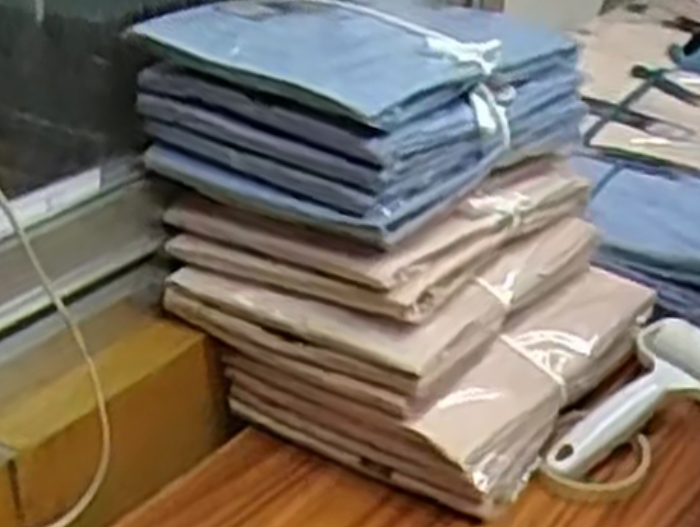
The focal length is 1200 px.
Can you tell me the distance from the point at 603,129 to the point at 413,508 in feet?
1.522

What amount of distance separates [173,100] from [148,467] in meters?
0.245

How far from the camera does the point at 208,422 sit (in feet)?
2.723

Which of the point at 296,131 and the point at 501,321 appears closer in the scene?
the point at 296,131

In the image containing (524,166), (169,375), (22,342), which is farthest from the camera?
(524,166)

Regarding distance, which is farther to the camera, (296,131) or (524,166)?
(524,166)

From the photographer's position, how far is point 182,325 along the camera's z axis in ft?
2.811

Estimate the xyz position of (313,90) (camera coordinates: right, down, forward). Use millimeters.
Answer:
(-22, -105, 733)

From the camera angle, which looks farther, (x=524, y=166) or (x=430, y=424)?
(x=524, y=166)

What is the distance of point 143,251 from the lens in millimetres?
862

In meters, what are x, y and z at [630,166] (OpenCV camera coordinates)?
(0.245, -0.085, 1.043)

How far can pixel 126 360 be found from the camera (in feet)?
2.858

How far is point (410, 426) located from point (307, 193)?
16.1 cm

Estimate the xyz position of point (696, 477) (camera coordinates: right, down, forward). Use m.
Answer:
(0.236, 0.146, 0.814)

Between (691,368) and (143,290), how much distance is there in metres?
0.399

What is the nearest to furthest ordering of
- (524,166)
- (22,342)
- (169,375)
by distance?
(22,342)
(169,375)
(524,166)

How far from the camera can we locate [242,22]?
2.691 feet

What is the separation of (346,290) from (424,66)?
153 millimetres

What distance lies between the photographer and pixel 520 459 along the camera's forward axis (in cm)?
78.6

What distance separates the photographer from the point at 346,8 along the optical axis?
861mm

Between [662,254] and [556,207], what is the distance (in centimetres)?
9.7

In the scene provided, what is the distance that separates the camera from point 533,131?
2.822 ft

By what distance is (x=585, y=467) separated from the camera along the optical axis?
81.4 cm
